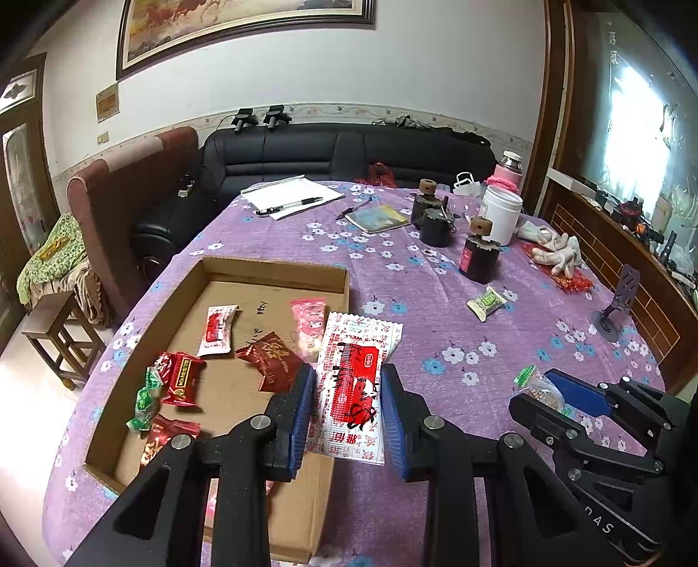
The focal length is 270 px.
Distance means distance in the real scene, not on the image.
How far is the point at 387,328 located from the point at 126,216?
1.387 meters

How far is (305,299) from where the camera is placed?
0.309 metres

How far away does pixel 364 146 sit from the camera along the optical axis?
1.275m

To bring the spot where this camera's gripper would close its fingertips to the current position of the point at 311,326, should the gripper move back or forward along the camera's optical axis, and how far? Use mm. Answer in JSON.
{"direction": "forward", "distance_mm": 141}

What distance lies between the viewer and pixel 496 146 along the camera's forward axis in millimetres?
1382

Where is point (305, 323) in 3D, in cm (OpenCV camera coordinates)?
(-4.1, 2.4, 27.3)

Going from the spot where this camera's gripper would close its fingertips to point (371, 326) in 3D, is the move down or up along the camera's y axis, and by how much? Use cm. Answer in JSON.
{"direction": "up", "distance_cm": 2.2}

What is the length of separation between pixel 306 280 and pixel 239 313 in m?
0.091

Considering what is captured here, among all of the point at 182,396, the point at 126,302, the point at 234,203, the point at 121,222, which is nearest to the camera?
the point at 182,396

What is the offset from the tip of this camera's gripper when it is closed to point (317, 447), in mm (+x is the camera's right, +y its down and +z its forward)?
(-12, 28, -29)

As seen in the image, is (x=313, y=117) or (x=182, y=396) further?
(x=313, y=117)

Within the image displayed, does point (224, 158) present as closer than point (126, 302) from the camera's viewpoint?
No

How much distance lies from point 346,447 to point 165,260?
1319 mm

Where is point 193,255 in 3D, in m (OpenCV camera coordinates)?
(-0.248, -0.074, 0.383)

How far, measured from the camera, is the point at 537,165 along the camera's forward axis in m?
1.189

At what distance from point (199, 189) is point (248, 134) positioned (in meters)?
0.422

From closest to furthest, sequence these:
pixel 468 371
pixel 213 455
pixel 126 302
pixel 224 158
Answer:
pixel 213 455 → pixel 468 371 → pixel 126 302 → pixel 224 158

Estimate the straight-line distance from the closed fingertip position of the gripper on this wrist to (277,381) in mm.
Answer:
106

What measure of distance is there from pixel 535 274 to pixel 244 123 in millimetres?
1629

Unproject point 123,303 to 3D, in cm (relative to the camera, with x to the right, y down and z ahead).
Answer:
(-113.8, 1.6, 103.1)

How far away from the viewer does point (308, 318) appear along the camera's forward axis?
28.1 cm

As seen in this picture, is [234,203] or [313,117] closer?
[234,203]

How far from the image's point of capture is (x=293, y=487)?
166mm

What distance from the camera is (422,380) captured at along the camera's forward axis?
252 mm

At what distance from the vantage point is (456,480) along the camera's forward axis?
52 mm

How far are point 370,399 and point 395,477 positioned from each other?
0.126 m

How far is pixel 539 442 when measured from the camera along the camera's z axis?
0.189 metres
